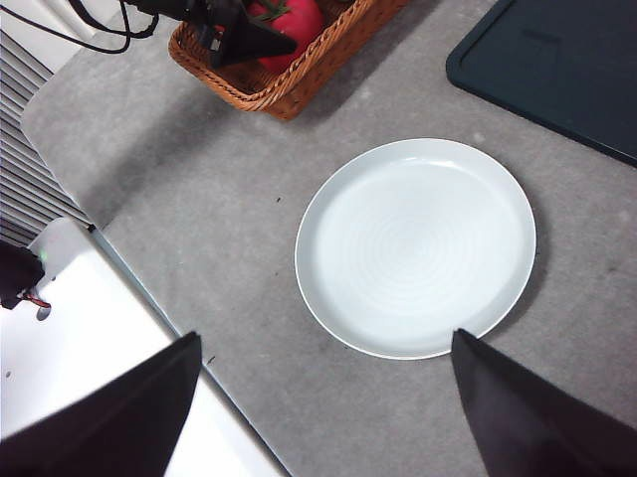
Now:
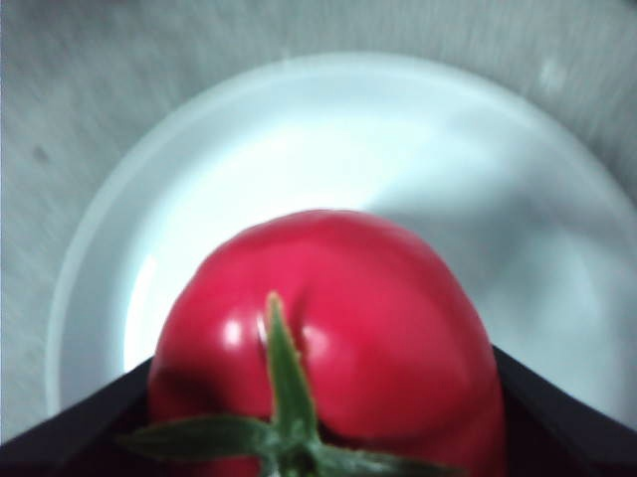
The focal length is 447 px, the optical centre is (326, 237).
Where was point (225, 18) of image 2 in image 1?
[352, 138]
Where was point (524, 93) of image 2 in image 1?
[469, 143]
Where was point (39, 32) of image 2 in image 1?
[276, 155]
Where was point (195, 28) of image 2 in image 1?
[340, 143]
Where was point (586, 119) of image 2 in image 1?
[493, 147]
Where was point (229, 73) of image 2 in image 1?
[355, 156]
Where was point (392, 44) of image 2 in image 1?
[417, 136]
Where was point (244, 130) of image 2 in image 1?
[363, 171]
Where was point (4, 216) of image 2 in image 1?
[264, 222]
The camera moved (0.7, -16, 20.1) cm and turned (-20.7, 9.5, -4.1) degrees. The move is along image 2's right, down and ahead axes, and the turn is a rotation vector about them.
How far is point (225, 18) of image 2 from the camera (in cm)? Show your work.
Match in image 1: (352, 138)
Lens distortion: small
Without the rotation = (352, 138) rotated by (20.7, -9.5, 4.1) degrees = (290, -56)
Shift in y = -56 − 18 = -74 px
Pixels from centre = -56 − 237 = -293 px
Depth = (focal length × move down − pixels from centre × move ahead) / shift = (447 × (-16) − (-293) × 20.1) / (-74) = (-7152 − (-5889.3)) / (-74) = -1262.7 / (-74) = 17.1 cm
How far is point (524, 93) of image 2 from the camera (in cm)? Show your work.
Match in image 1: (469, 143)
Lens distortion: small
Without the rotation = (469, 143) rotated by (20.7, -9.5, 4.1) degrees = (418, -30)
Shift in y = -30 − 93 = -123 px
Pixels from centre = -30 − 237 = -267 px
Depth = (focal length × move down − pixels from centre × move ahead) / shift = (447 × (-16) − (-267) × 20.1) / (-123) = (-7152 − (-5366.7)) / (-123) = -1785.3 / (-123) = 14.5 cm
